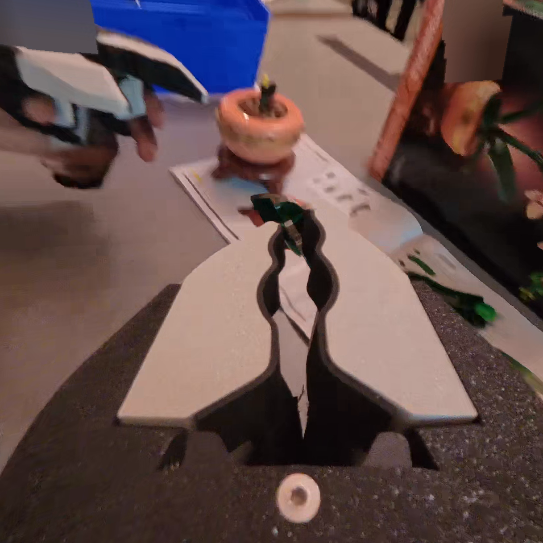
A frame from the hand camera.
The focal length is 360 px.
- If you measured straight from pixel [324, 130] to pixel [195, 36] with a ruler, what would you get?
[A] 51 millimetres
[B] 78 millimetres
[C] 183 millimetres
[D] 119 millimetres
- C
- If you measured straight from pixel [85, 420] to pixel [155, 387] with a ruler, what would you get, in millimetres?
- 12 millimetres.
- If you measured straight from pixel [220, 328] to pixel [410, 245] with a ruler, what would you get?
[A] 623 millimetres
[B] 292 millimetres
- B
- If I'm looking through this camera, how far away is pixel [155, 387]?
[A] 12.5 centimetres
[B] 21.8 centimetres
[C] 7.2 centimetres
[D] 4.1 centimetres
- C
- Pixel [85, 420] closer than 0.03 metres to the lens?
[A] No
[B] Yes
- A
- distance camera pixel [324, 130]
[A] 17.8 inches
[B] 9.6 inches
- A
